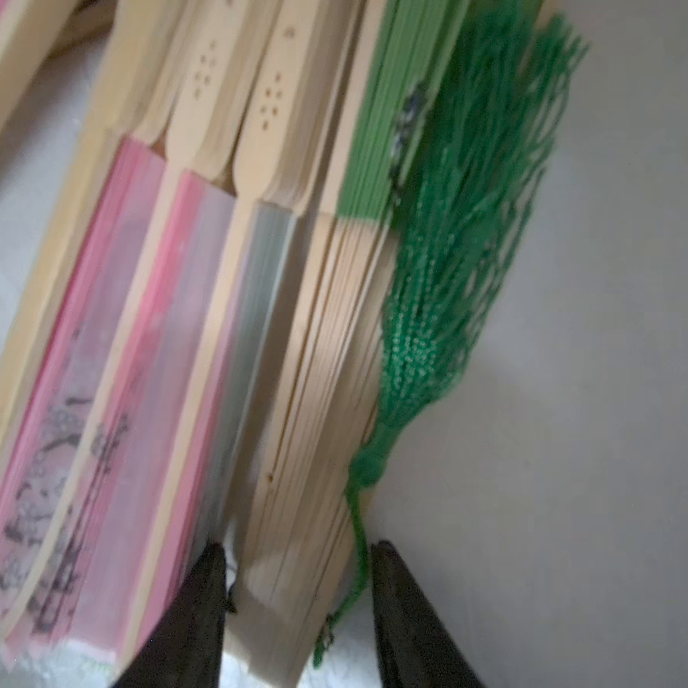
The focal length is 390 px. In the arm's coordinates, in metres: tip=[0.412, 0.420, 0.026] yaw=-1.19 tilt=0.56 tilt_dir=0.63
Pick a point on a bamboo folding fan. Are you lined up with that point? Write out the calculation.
Bamboo folding fan: pixel (300, 476)
Spot straight below the gripper: (304, 564)
Gap right in the image ~ 0.000 m
Gap up in the image ~ 0.022 m
Image right, in the arm's axes = (cos(yaw), sin(yaw)) = (cos(-1.19), sin(-1.19)) = (0.372, -0.928)
Image up, in the arm's axes = (-sin(yaw), cos(yaw)) = (0.928, 0.372)
Move = gap right * image right + gap up * image up = 0.000 * (0.372, -0.928) + 0.022 * (0.928, 0.372) = (0.020, 0.008) m
Target = tip + move = (0.412, 0.420) + (0.020, 0.008) = (0.432, 0.428) m
Distance to move = sqrt(0.020**2 + 0.008**2) = 0.022 m
Lined up (within 0.02 m)? 0.022 >= 0.02, so no
